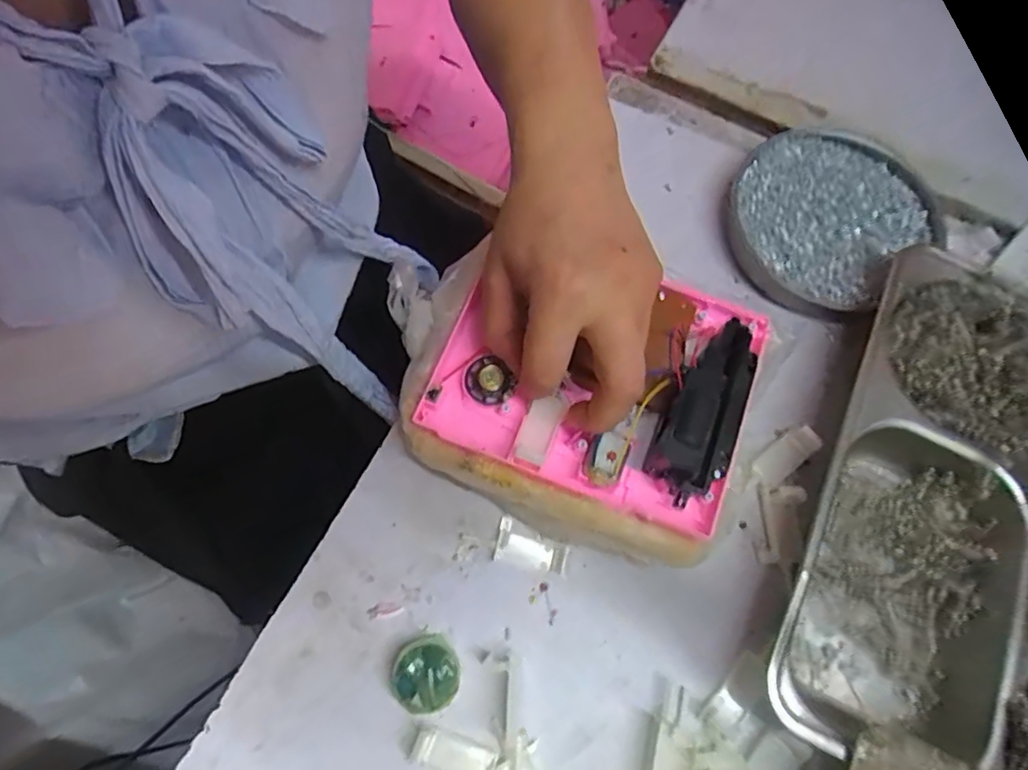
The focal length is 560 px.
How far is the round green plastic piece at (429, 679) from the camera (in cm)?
28.3
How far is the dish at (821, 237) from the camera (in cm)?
37.4
